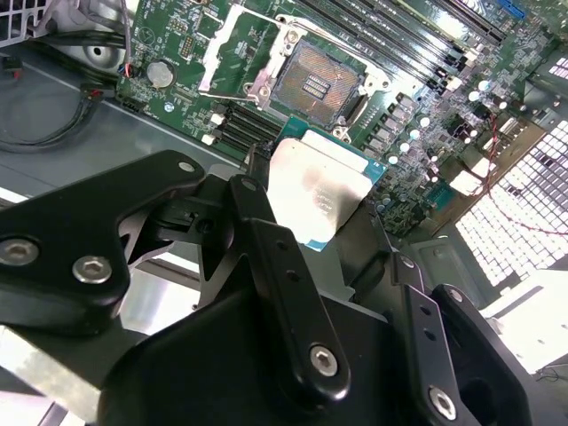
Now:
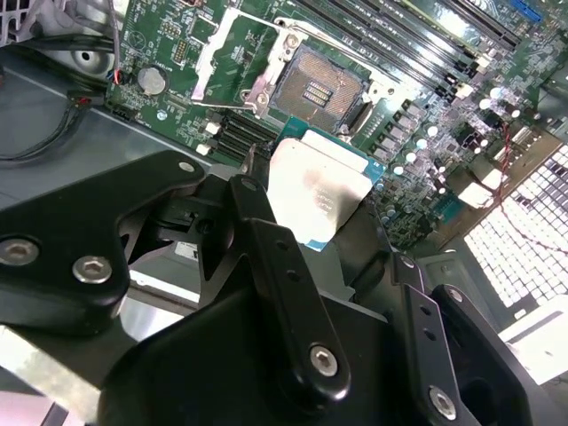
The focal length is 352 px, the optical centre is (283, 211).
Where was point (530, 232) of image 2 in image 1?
[515, 215]
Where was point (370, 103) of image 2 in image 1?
[366, 95]
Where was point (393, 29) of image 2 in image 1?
[387, 25]
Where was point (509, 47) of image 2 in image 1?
[496, 42]
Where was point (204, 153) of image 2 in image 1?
[209, 143]
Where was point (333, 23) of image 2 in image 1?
[330, 20]
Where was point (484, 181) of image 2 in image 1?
[473, 169]
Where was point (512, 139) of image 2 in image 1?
[500, 130]
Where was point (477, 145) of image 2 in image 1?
[467, 135]
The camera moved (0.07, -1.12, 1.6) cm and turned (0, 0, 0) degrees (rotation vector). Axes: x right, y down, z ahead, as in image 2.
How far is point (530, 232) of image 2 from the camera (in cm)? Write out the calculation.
Same point in image 1: (515, 215)
Lens distortion: small
With the camera's turn undone = (515, 215) rotated by (0, 0, 0) degrees = (515, 215)
Parallax in y = 215 − 232 = -17 px
Pixels from centre = 215 − 211 = 4 px
Depth = (focal length × move down − pixels from centre × move ahead) ÷ parallax = (352 × (-1.12) − 4 × 1.6) ÷ (-17) = (-394.24 − 6.4) ÷ (-17) = -400.64 ÷ (-17) = 23.6 cm
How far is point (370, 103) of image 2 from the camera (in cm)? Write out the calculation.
Same point in image 1: (366, 95)
Lens distortion: small
With the camera's turn undone = (366, 95) rotated by (0, 0, 0) degrees = (366, 95)
Parallax in y = 95 − 103 = -8 px, too small to triangulate
Depth ≈ 26.5 cm
